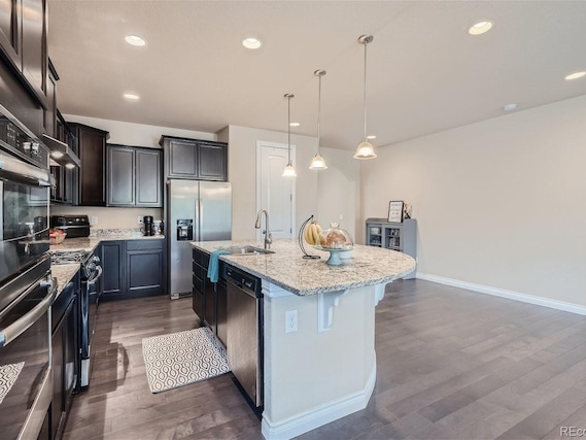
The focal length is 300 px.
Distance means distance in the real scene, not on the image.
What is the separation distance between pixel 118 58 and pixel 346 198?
17.1 ft

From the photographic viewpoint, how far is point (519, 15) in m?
2.15

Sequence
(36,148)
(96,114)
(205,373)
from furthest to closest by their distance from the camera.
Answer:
1. (96,114)
2. (205,373)
3. (36,148)

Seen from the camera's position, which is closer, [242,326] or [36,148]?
[36,148]

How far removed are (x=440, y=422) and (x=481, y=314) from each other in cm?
232

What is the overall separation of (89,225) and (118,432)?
3.37 metres

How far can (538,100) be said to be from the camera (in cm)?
375

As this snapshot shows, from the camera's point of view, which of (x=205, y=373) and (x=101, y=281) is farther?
(x=101, y=281)

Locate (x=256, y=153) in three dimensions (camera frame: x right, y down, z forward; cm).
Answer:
(-62, -114, 509)

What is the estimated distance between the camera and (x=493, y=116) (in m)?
4.40

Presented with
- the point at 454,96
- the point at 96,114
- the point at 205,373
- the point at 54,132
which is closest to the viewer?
the point at 54,132

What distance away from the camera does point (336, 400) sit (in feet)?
5.87

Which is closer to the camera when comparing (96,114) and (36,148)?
(36,148)

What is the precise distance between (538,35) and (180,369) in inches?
154

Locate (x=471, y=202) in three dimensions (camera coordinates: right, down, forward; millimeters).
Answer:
(2896, -282, 4797)

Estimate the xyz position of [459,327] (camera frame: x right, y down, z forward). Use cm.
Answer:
(182, 117, 322)

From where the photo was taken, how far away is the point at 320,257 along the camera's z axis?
229 centimetres

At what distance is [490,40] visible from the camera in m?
2.45

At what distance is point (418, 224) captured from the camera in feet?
18.6

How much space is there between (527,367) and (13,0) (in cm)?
376

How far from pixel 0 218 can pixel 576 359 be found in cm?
382

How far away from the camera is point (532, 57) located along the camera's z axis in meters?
2.71

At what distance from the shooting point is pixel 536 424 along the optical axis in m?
1.75
